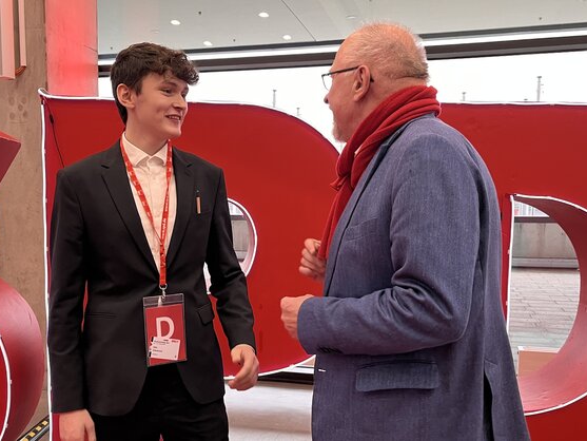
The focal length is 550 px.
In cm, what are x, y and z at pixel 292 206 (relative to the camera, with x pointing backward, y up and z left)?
(-274, 7, 1)

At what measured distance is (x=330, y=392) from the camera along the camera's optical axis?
3.94ft

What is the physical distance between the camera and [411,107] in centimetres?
118

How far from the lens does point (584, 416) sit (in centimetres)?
240

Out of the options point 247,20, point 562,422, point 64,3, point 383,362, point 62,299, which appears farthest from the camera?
point 247,20

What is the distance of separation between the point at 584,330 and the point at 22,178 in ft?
10.4

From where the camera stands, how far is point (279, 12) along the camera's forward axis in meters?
3.87

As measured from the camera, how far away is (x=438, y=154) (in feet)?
3.49

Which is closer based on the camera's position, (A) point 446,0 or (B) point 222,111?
(B) point 222,111

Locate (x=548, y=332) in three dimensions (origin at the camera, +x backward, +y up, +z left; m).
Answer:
(-5.42, -1.08, -2.44)

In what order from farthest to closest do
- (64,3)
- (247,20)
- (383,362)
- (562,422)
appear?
(247,20) > (64,3) > (562,422) > (383,362)

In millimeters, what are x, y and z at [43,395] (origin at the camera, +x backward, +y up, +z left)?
(-3311, -1075, 1539)

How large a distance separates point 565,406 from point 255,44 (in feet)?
9.53

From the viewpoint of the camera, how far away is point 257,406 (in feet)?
11.9

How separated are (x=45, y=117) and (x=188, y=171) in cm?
152

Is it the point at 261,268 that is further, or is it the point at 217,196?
the point at 261,268

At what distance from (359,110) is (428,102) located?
0.51ft

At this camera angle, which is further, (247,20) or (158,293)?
(247,20)

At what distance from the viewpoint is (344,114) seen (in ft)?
4.28

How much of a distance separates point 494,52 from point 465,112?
3.92 ft

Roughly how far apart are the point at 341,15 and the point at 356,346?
3173 millimetres

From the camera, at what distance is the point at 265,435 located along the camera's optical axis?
321cm

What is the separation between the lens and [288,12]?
3848mm
